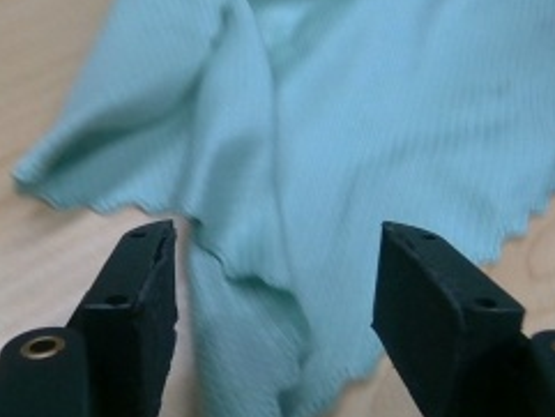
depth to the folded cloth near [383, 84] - 18.8 cm
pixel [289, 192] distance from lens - 15.5 cm
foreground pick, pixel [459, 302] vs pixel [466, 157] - Pixel [459, 302]
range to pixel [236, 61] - 16.9 cm
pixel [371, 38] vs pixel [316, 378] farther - Pixel [371, 38]
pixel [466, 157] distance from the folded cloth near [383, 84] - 4.1 cm
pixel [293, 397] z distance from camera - 12.2 cm
